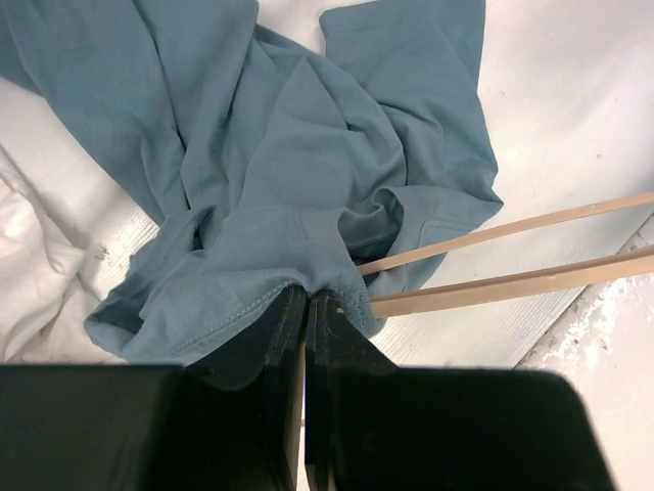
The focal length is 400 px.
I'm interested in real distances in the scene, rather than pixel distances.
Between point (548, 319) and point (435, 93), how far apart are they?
0.279 meters

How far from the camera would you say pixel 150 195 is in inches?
15.38

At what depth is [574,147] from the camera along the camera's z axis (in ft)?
1.439

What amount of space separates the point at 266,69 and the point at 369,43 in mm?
108

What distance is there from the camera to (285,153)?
363 mm

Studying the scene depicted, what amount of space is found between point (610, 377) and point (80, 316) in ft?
1.892

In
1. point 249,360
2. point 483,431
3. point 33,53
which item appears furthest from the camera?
point 33,53

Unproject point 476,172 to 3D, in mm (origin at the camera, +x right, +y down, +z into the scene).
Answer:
(153, -79, 397)

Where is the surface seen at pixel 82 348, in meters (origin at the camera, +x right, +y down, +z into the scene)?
(-0.229, 0.092, 0.377)

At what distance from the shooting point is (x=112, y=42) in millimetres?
363

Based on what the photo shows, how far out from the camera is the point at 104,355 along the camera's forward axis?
382 millimetres

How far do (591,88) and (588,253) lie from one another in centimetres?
18.2

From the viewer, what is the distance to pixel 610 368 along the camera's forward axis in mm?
455

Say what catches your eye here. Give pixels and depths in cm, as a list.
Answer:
- t-shirt (308, 153): 36.7 cm

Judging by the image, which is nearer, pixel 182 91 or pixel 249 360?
pixel 249 360

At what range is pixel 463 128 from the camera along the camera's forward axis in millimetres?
394

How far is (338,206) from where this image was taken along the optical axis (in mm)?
359

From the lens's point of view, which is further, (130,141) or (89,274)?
(89,274)
